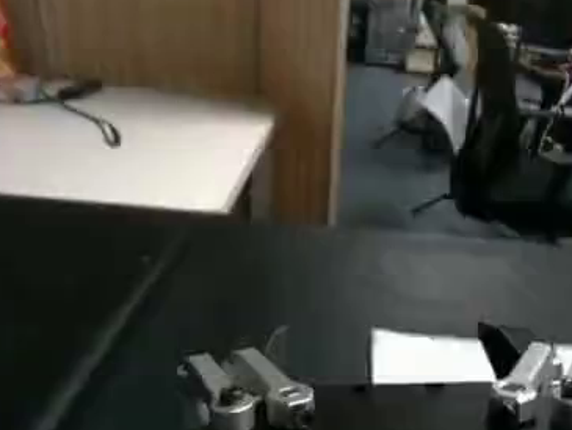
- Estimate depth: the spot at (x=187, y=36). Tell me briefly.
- In this image, the depth of the spot at (x=187, y=36) is roughly 52.7 inches.
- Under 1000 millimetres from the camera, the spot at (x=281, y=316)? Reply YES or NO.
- YES
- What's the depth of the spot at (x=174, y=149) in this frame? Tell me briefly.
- In this image, the depth of the spot at (x=174, y=149) is roughly 34.4 inches.
